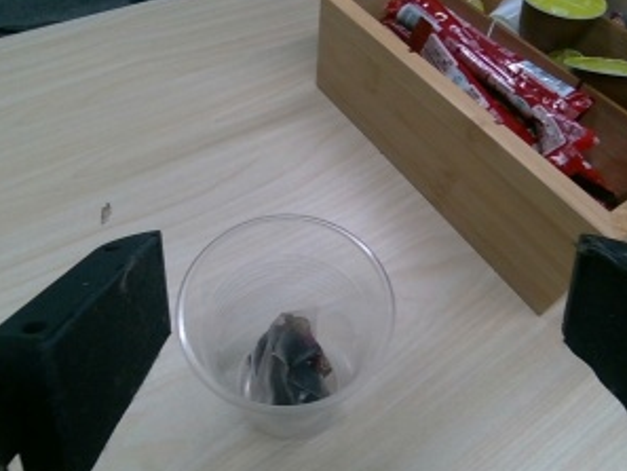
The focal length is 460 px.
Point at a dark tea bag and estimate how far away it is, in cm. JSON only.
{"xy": [290, 362], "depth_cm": 20.5}
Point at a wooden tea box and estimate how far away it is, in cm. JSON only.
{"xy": [467, 176], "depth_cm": 25.7}
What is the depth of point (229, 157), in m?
0.31
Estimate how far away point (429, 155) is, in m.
0.28
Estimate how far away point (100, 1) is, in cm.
158.1
